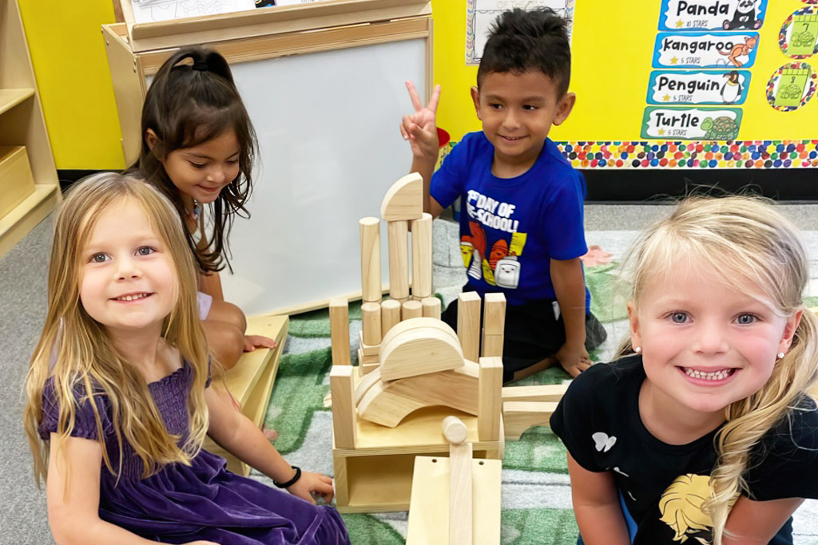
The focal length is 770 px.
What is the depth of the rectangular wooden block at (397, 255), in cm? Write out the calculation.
Edges: (398, 221), (399, 300)
True span ≈ 10.9 cm
Span in the image = sqrt((399 - 398)^2 + (300 - 221)^2) = 79 px
Distance from the camera = focal length * true span / span in the image = 770 * 10.9 / 79 = 106.2 cm
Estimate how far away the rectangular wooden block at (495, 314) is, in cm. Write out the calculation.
Edges: (495, 293), (493, 335)
True span ≈ 5.8 cm
Span in the image = sqrt((495 - 493)^2 + (335 - 293)^2) = 42 px
Distance from the camera = focal length * true span / span in the image = 770 * 5.8 / 42 = 106.3 cm
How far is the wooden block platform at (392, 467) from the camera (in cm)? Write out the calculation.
Edges: (334, 472), (503, 441)
True span ≈ 24.5 cm
Span in the image = sqrt((503 - 334)^2 + (472 - 441)^2) = 172 px
Distance from the camera = focal length * true span / span in the image = 770 * 24.5 / 172 = 109.7 cm
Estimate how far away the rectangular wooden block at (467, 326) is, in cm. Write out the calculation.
Edges: (469, 292), (467, 360)
True span ≈ 9.6 cm
Span in the image = sqrt((469 - 467)^2 + (360 - 292)^2) = 68 px
Distance from the camera = focal length * true span / span in the image = 770 * 9.6 / 68 = 108.7 cm
